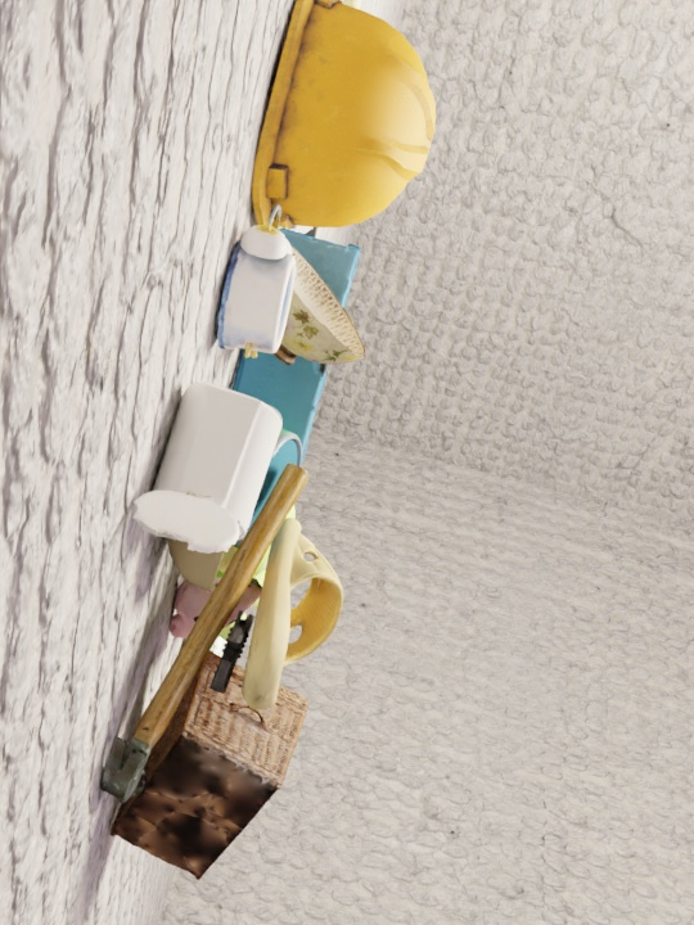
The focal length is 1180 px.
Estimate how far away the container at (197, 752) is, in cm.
114.8
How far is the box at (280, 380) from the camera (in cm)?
123.6
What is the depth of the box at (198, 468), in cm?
81.6
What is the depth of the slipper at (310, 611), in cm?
110.1
